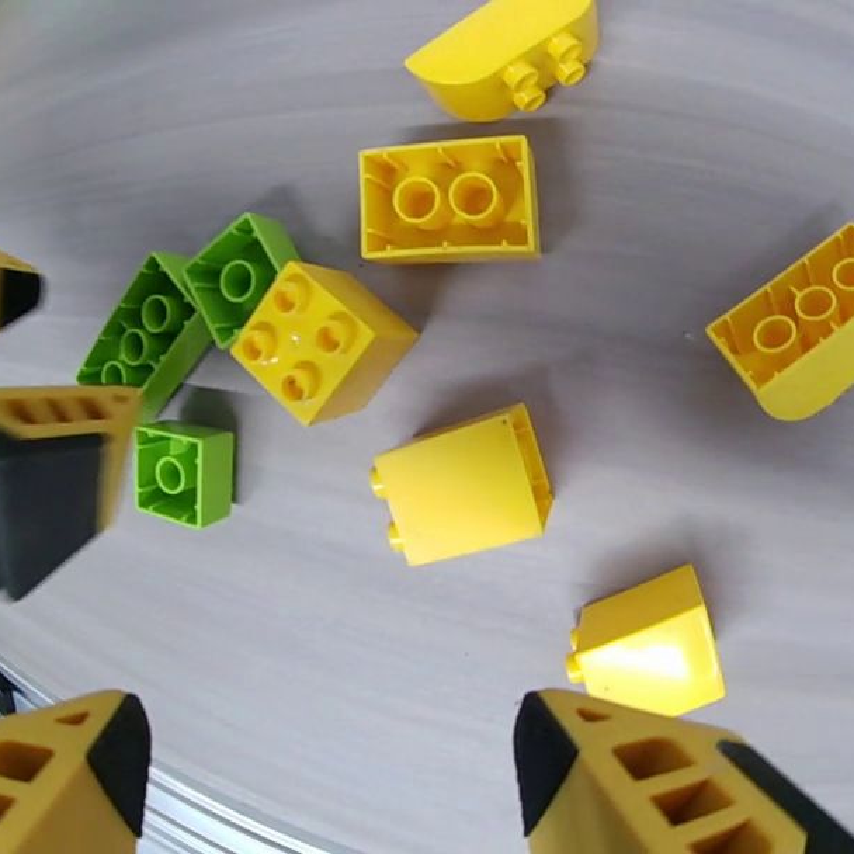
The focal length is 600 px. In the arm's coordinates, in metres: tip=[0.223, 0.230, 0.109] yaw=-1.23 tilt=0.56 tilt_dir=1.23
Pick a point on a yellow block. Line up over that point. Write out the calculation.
Yellow block: pixel (644, 645)
Where the gripper would land: (493, 551)
Error right in the image ≈ 0.050 m
Error up in the image ≈ -0.012 m
Image right, in the arm's axes = (cos(yaw), sin(yaw)) = (cos(-1.23), sin(-1.23)) = (0.334, -0.942)
Image up, in the arm's axes = (-sin(yaw), cos(yaw)) = (0.942, 0.334)
Move = error right · image right + error up · image up = 0.050 · (0.334, -0.942) + (-0.012) · (0.942, 0.334) = (0.005, -0.051) m
New position = tip + move = (0.223, 0.230) + (0.005, -0.051) = (0.228, 0.179) m
Distance to move = √(0.005² + (-0.051)²) = 0.051 m
Already lined up (within 0.02 m)? 0.051 ≥ 0.02, so no
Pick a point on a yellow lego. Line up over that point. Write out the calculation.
Yellow lego: pixel (464, 490)
Where the gripper would land: (493, 551)
Error right in the image ≈ -0.001 m
Error up in the image ≈ 0.026 m
Image right, in the arm's axes = (cos(yaw), sin(yaw)) = (cos(-1.23), sin(-1.23)) = (0.334, -0.942)
Image up, in the arm's axes = (-sin(yaw), cos(yaw)) = (0.942, 0.334)
Move = error right · image right + error up · image up = -0.001 · (0.334, -0.942) + 0.026 · (0.942, 0.334) = (0.024, 0.010) m
New position = tip + move = (0.223, 0.230) + (0.024, 0.010) = (0.247, 0.240) m
Distance to move = √(0.024² + 0.010²) = 0.026 m
Already lined up (within 0.02 m)? 0.026 ≥ 0.02, so no
